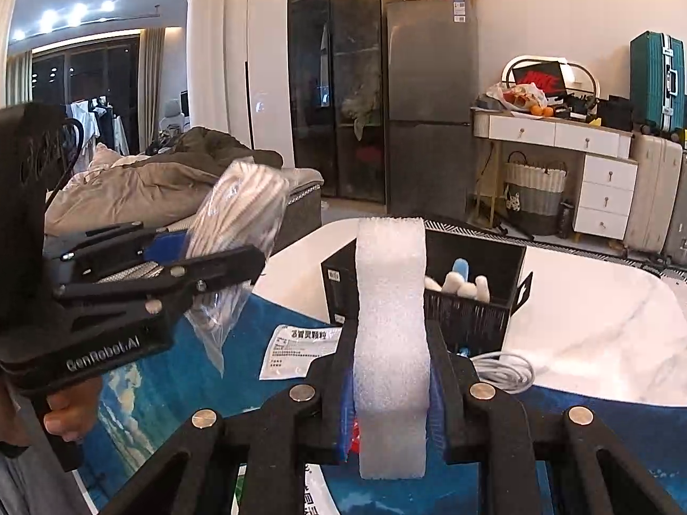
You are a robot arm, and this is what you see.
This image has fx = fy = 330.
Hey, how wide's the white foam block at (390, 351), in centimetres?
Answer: 2.3 centimetres.
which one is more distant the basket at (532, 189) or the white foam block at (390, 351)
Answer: The basket.
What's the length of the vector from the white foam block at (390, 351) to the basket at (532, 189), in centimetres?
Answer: 191.1 centimetres.
